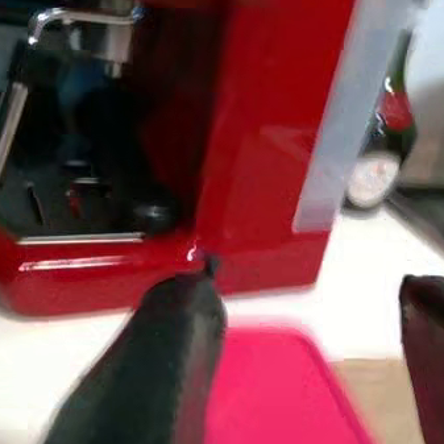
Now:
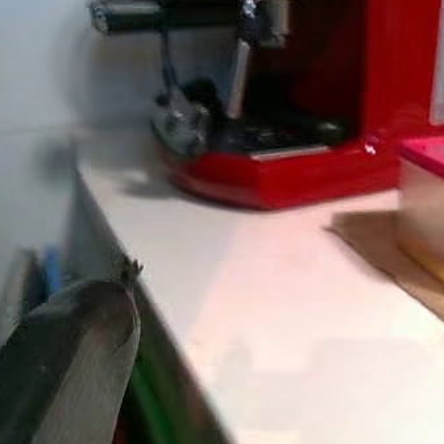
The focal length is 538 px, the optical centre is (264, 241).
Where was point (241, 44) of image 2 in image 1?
[15, 85]
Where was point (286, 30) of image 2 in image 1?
[122, 57]
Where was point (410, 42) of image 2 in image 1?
[281, 127]
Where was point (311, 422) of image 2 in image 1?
out of view
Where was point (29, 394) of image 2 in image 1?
on the gripper
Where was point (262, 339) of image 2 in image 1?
out of view
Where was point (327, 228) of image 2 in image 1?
hidden
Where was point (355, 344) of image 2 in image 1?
out of view
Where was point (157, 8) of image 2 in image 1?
out of view
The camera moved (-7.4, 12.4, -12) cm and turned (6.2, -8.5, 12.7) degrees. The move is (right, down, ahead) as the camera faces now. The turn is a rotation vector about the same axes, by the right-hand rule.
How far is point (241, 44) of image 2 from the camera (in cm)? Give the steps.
Match in image 1: (15, 85)
Lens distortion: small
Without the rotation = (15, 85) rotated by (-6.2, 8.5, -12.7) degrees = (90, 198)
Disparity in y = 198 - 44 = 154 px
Pixels from centre = 198 - 241 = -43 px
Depth = (focal length * move down - pixels from centre * move ahead) / disparity = (538 * 12.4 - (-43) * (-12)) / 154 = (6671.2 - 516) / 154 = 6155.2 / 154 = 40.0 cm
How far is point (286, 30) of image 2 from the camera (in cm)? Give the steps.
Match in image 1: (122, 57)
Lens distortion: small
Without the rotation = (122, 57) rotated by (-6.2, 8.5, -12.7) degrees = (179, 149)
Disparity in y = 149 - 30 = 119 px
Pixels from centre = 149 - 241 = -92 px
Depth = (focal length * move down - pixels from centre * move ahead) / disparity = (538 * 12.4 - (-92) * (-12)) / 119 = (6671.2 - 1104) / 119 = 5567.2 / 119 = 46.8 cm
